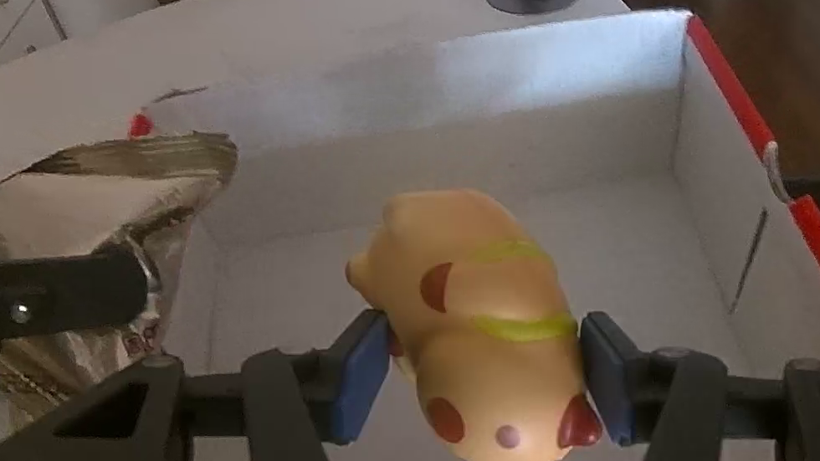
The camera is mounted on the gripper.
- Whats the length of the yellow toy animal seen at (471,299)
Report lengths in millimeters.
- 70 mm.
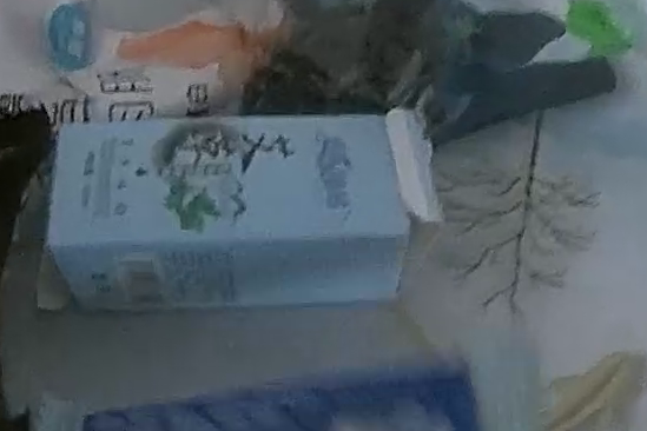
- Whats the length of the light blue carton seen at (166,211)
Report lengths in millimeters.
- 75 mm.
